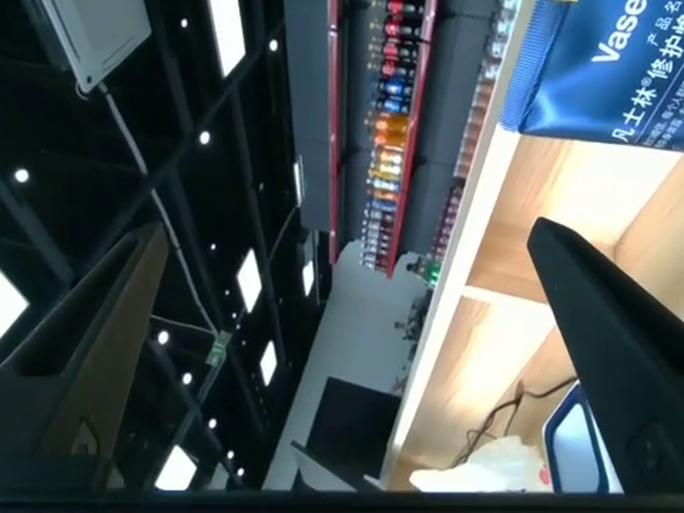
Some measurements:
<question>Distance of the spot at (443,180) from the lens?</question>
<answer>241.0 centimetres</answer>
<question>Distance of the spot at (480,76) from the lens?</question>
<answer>194.5 centimetres</answer>
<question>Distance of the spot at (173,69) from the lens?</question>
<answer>337.4 centimetres</answer>
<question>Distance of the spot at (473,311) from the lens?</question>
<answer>71.0 centimetres</answer>
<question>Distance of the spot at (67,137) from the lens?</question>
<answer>292.1 centimetres</answer>
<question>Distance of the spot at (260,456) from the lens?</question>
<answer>517.1 centimetres</answer>
